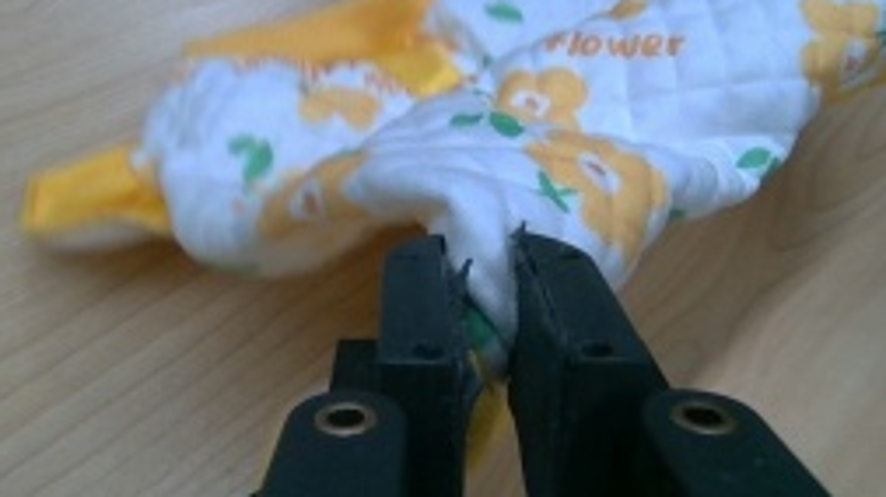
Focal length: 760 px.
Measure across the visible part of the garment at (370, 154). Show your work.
Actual size ≈ 20.6 cm
Edge pixels: (33, 188), (817, 110)
Size in the image = √((817 - 33)² + (188 - 110)²) = 788 px
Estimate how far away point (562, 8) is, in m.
0.250
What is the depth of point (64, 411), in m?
0.196
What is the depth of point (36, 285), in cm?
21.8
